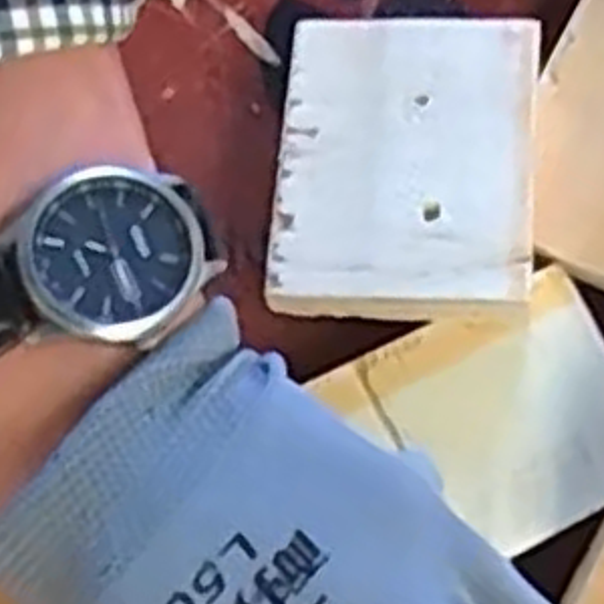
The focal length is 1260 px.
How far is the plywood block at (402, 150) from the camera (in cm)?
37.3
